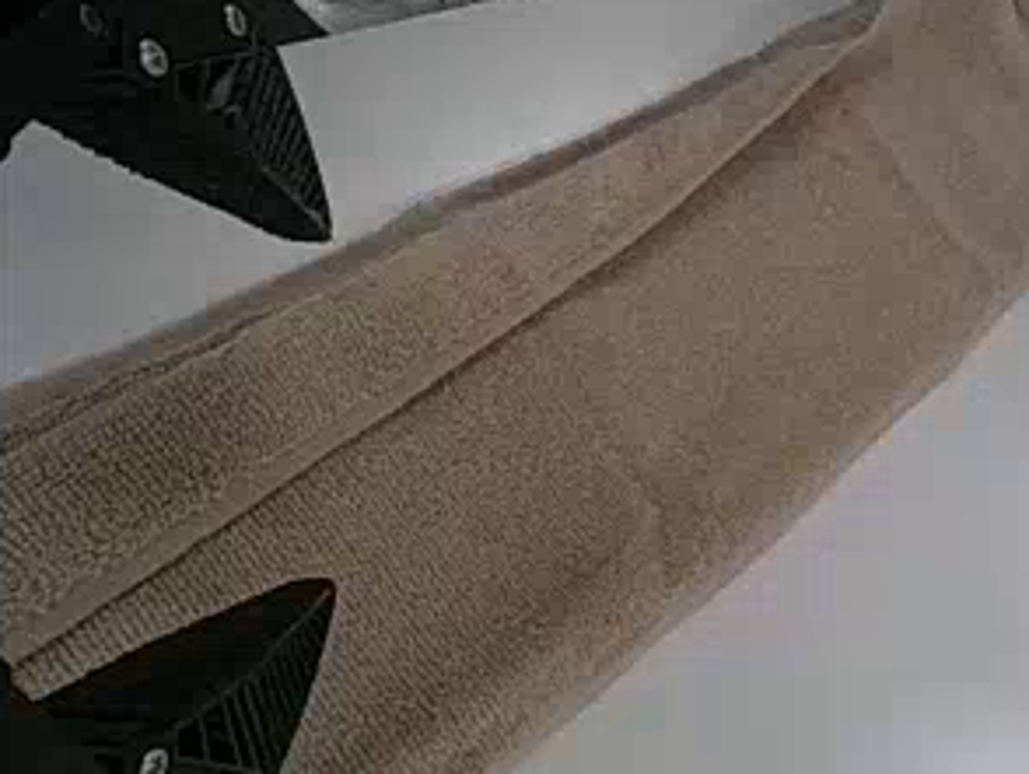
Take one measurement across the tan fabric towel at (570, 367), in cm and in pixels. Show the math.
Real size ≈ 15.6 cm
Edge pixels: (485, 182), (684, 615)
Apparent size = √((684 - 485)² + (615 - 182)²) = 477 px
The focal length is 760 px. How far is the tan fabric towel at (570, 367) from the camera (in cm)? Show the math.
Depth = focal length · real size / apparent size = 760 · 15.6 / 477 = 24.9 cm
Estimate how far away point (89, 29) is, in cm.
11.3
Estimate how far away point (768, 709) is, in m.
0.238
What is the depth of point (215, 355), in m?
0.202
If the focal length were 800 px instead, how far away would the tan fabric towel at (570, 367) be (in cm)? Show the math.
Depth = focal length · real size / apparent size = 800 · 15.6 / 477 = 26.2 cm
